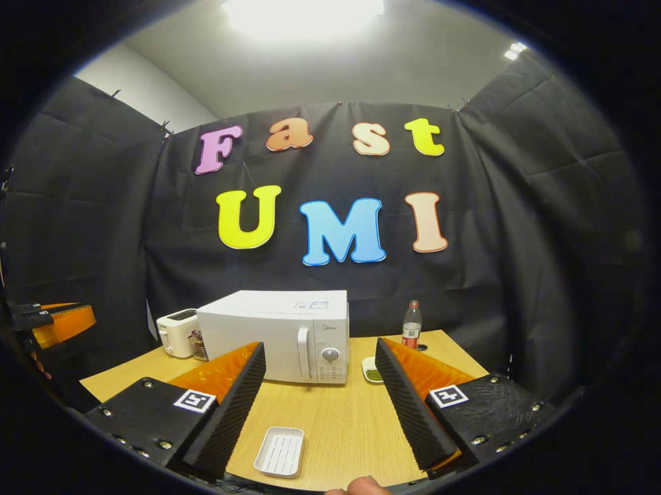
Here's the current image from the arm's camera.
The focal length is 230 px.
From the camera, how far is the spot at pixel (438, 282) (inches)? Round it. Maybe 34 inches.
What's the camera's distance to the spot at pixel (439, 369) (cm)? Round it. Depth: 9 centimeters.
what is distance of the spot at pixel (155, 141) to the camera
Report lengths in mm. The camera is 893 millimeters from the spot at pixel (155, 141).
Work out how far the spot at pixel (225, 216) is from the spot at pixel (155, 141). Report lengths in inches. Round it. approx 33 inches
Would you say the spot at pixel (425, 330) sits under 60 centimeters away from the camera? no
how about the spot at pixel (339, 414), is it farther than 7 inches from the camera yes
